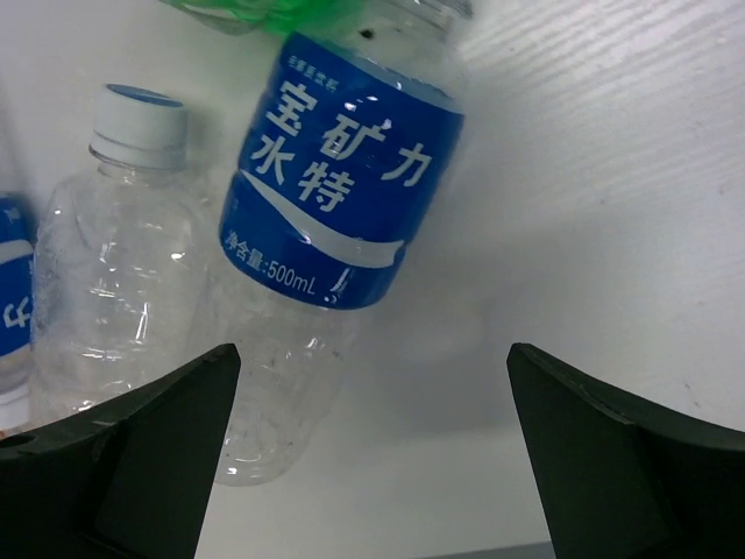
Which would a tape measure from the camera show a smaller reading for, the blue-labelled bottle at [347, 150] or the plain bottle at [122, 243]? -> The blue-labelled bottle.
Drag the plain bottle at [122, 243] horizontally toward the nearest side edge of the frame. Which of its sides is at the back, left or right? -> Right.
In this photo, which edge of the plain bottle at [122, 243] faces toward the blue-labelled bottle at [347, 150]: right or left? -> Right.
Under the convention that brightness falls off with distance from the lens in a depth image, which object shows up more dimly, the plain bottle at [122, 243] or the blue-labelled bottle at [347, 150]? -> The plain bottle.
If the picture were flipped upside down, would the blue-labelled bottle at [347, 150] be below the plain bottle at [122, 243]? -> Yes.
